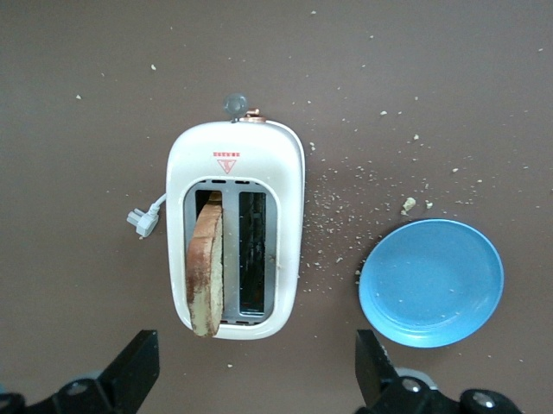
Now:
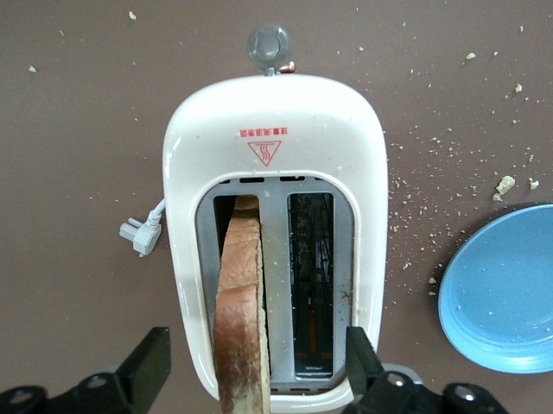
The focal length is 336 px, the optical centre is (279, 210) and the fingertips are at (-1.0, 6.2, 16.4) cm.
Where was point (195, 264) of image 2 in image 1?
[181, 231]
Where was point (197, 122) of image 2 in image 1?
[189, 145]
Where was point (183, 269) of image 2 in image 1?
[173, 234]
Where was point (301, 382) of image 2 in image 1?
[243, 317]
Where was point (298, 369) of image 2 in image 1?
[242, 309]
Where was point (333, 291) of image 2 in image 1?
[265, 255]
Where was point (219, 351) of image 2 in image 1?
[188, 266]
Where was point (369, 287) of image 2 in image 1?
[286, 252]
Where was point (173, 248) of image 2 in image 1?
[168, 220]
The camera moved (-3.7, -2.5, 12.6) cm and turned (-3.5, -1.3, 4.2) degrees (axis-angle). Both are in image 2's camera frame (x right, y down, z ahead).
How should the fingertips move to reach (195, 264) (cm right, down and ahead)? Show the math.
Match in image 1: (181, 231)
Lens distortion: small
Without the rotation = (181, 231) rotated by (3.5, 1.3, -4.2) degrees = (190, 217)
Parallax in y = 217 - 264 = -47 px
Pixels from centre = 217 - 210 = 7 px
Depth = (focal length × move down - pixels from centre × move ahead) / parallax = (336 × (-2.5) - 7 × 12.6) / (-47) = (-840 - 88.2) / (-47) = -928.2 / (-47) = 19.7 cm
Right of the camera = (x - centre x) × depth / focal length = (195 - 279) × 19.7 / 336 = -4.9 cm
Down from the camera = (y - centre y) × depth / focal length = (264 - 210) × 19.7 / 336 = 3.2 cm
Offset = (right, down, depth) - fingertips = (-4.9, 3.2, 19.7) - (-1.0, 6.2, 16.4) = (-3.9, -3.0, 3.3) cm
Between the fingers? no
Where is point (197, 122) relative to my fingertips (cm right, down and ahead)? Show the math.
Match in image 1: (189, 145)
Lens distortion: small, but the shift is too small to rely on once the turn is undone
Depth ≈ 16.9 cm
Right of the camera = (x - centre x) × depth / focal length = (197 - 279) × 16.9 / 336 = -4.1 cm
Down from the camera = (y - centre y) × depth / focal length = (122 - 210) × 16.9 / 336 = -4.4 cm
Offset = (right, down, depth) - fingertips = (-4.1, -4.4, 16.9) - (-1.0, 6.2, 16.4) = (-3.1, -10.6, 0.5) cm
Between the fingers? no
